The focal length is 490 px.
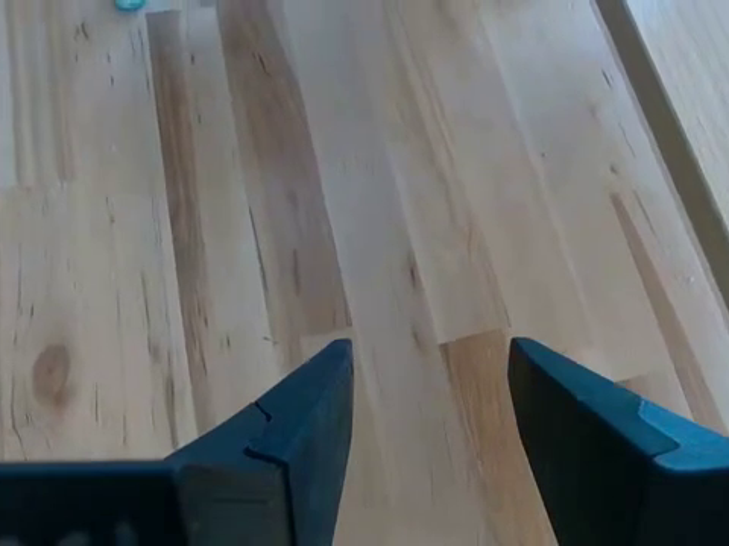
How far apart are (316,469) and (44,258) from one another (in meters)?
0.26

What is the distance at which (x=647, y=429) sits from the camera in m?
0.06

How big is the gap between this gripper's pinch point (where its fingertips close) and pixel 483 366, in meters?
0.17

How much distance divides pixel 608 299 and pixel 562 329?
3.6 cm

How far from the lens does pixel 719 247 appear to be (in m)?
0.14

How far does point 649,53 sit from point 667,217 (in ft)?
0.59

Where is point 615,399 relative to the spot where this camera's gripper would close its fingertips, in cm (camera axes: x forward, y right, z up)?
(-3.5, 2.2, -0.1)

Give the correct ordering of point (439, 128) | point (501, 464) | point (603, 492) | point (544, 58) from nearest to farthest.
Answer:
point (603, 492), point (501, 464), point (439, 128), point (544, 58)

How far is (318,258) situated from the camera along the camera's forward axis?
281 millimetres

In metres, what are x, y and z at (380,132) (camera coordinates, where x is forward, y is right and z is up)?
(0.308, 0.011, 0.088)

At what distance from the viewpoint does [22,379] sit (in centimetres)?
25.3

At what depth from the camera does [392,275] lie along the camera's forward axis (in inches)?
11.07

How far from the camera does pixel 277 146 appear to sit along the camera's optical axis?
0.30 metres

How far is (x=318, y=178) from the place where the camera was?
29.6 centimetres

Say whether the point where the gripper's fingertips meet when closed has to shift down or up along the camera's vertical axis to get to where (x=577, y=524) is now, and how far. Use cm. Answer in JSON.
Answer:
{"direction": "down", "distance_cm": 2.1}

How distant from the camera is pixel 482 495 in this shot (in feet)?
0.82

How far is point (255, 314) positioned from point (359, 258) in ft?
0.21

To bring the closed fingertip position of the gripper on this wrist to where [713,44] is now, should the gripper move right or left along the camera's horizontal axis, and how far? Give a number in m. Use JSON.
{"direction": "right", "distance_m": 0.102}

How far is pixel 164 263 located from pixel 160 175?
5.4 centimetres

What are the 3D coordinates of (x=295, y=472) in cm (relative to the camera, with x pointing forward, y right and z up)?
(6.1, -0.8, -2.5)

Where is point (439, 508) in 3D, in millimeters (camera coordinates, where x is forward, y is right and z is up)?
(246, 38, -119)

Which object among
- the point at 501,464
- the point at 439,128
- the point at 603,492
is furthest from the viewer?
the point at 439,128

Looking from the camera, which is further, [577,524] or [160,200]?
[160,200]

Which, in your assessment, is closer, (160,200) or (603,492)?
(603,492)

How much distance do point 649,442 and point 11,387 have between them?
0.939ft

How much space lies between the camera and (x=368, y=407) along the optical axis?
0.26m

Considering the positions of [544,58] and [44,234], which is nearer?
[44,234]
